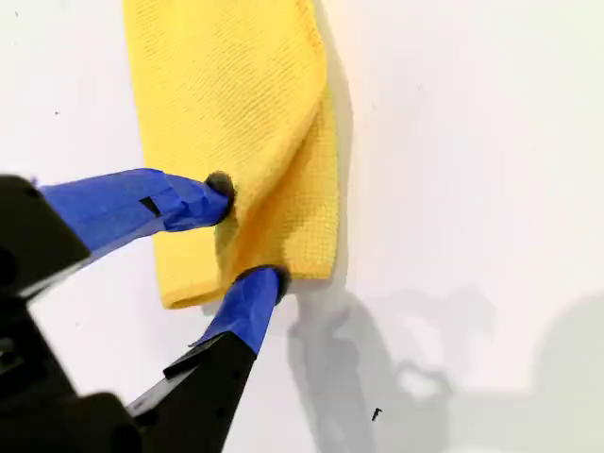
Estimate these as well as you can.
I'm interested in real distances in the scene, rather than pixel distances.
Kindly provide the distance between the point at (512, 40) and the point at (501, 19). No need to be exact. Reply in plain English.

distance from the point at (512, 40) to the point at (501, 19) is roughly 9 mm

The point at (512, 40) — depth? No need to be exact. Reply in plain English.

Relative to the camera, the point at (512, 40) sits at a depth of 154 mm.

What distance is the point at (409, 427) from the camera at? No need to be exact. Reply in plain English.

The point at (409, 427) lies at roughly 183 mm from the camera.

